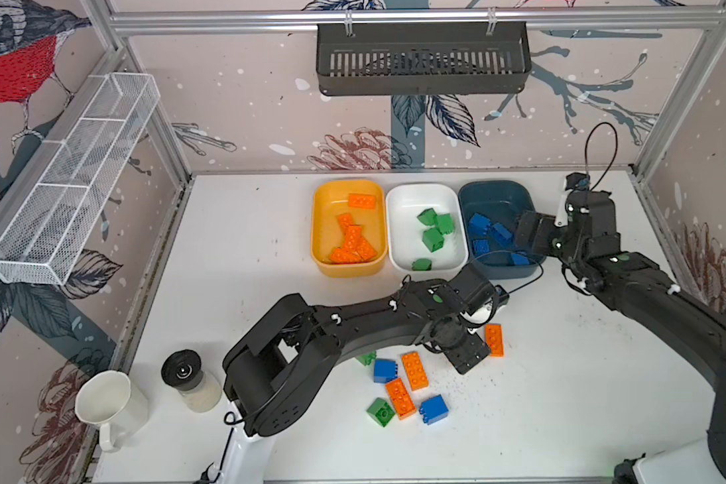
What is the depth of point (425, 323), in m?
0.637
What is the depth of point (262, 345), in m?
0.521
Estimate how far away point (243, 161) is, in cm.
124.7
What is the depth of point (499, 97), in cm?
112.7
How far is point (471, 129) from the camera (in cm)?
120.1
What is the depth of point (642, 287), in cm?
59.2
